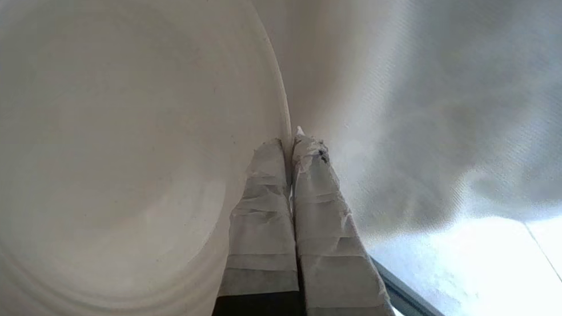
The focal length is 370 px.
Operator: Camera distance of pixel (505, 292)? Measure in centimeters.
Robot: Roughly 57.7 centimeters
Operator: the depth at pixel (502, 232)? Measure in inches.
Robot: Roughly 22.4 inches
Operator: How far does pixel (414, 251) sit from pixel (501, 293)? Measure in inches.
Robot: Roughly 5.4 inches
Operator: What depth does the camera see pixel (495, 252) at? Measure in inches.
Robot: Roughly 22.7 inches
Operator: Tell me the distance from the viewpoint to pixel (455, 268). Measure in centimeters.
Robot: Roughly 59.4 centimeters
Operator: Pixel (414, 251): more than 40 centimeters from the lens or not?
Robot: Yes
